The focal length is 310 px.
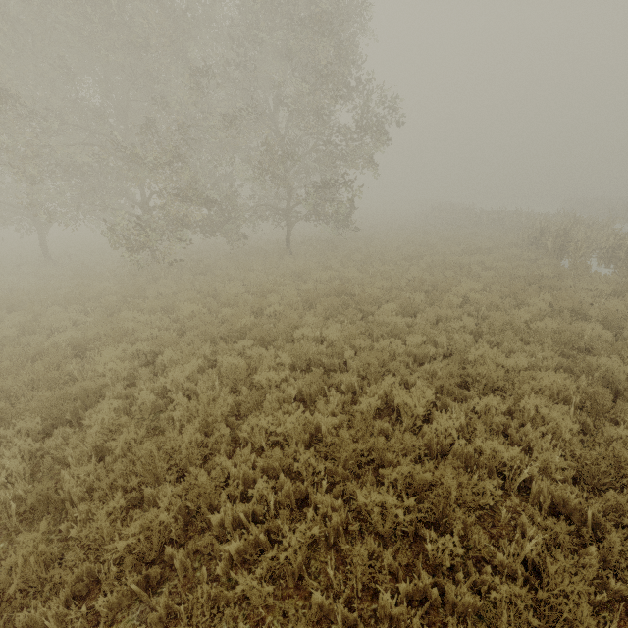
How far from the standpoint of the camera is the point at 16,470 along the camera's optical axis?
4379mm

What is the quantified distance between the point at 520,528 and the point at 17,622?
17.1 ft

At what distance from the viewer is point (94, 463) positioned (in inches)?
180

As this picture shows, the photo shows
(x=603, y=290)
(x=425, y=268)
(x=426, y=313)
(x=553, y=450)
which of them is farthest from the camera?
(x=425, y=268)

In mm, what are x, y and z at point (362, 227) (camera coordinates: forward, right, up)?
(30219, 4674, 8357)

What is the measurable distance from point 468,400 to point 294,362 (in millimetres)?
3545

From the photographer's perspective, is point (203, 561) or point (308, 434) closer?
point (203, 561)

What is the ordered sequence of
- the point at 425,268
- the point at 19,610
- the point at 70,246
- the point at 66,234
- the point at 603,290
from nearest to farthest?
the point at 19,610 → the point at 603,290 → the point at 425,268 → the point at 70,246 → the point at 66,234

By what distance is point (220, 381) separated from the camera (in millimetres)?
6340

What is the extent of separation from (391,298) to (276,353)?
5024mm

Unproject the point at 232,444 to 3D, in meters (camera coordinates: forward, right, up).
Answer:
(5.00, -1.30, -2.07)

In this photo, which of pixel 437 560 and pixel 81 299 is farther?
pixel 81 299

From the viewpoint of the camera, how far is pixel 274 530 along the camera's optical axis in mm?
3418

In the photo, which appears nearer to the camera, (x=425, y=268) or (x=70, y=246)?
(x=425, y=268)

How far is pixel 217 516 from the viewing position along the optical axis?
12.2 ft

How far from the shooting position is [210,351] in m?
7.32

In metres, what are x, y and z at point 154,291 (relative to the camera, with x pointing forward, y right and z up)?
(11.66, -5.92, 0.82)

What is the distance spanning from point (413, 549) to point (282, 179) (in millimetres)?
16536

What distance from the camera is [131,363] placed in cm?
695

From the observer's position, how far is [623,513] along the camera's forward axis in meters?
3.61

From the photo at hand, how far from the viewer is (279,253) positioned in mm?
17719

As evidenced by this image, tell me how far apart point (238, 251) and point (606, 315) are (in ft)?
57.8
